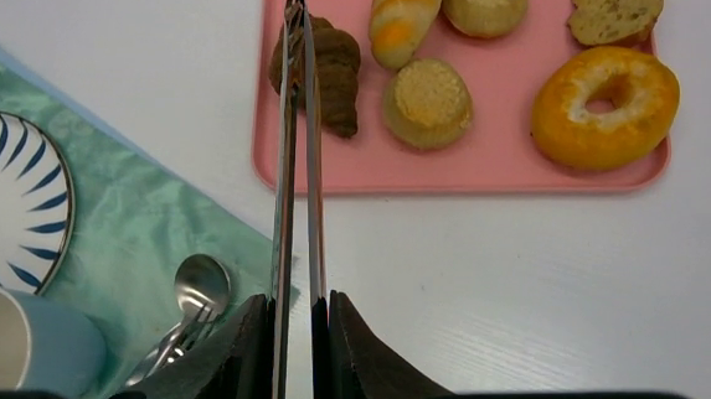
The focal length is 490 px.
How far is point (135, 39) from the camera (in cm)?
43.7
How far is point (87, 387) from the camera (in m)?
0.34
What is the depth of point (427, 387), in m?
0.08
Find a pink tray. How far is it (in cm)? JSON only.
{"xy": [500, 156], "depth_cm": 36.5}
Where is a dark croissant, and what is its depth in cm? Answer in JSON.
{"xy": [333, 70], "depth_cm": 35.6}
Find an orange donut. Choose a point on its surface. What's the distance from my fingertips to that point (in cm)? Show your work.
Where the fingertips would meet: pixel (299, 303), depth ≈ 14.9 cm
Orange donut: pixel (606, 91), depth ≈ 35.1 cm
Ahead = object depth - fingertip depth = 35.1 - 14.9 = 20.2 cm
Right of the fingertips ≈ 21.5 cm
Down from the fingertips ≈ -12.7 cm
Distance = √(ahead² + right² + down²) = √(20.2² + 21.5² + (-12.7)²) = 32.1 cm
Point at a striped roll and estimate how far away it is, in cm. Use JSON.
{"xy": [407, 1], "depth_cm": 34.2}
